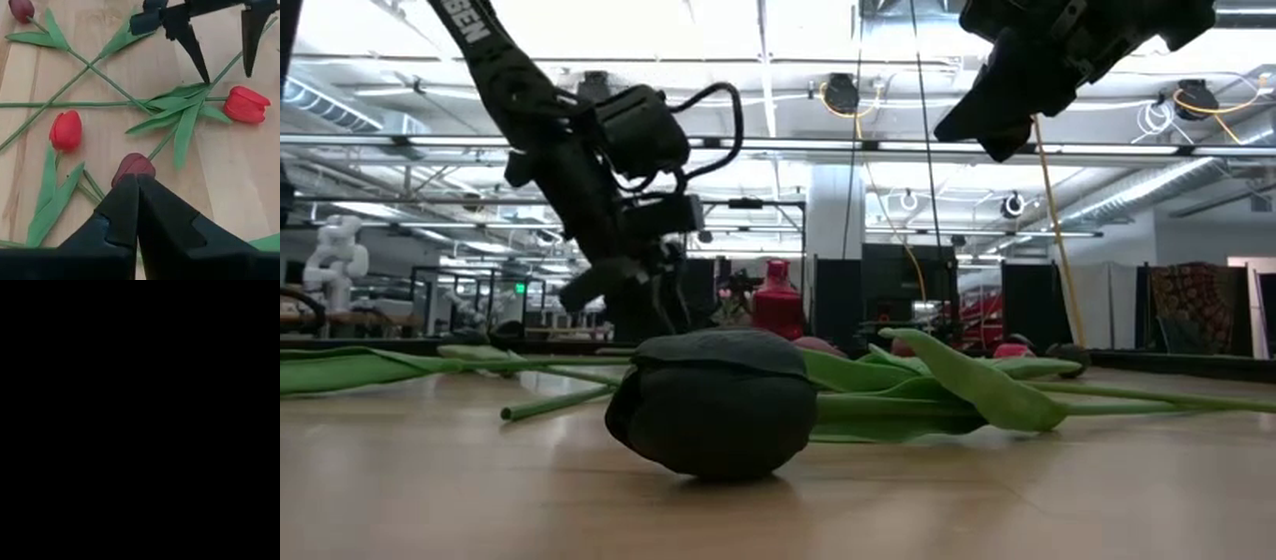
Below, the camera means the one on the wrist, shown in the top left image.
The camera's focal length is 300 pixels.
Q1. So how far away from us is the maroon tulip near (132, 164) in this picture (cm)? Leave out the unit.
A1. 29

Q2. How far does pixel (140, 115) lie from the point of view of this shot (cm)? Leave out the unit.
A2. 35

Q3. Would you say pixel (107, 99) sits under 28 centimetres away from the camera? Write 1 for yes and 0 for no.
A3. 0

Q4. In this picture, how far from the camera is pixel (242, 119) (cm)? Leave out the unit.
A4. 34

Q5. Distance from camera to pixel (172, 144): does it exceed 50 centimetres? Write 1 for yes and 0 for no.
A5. 0

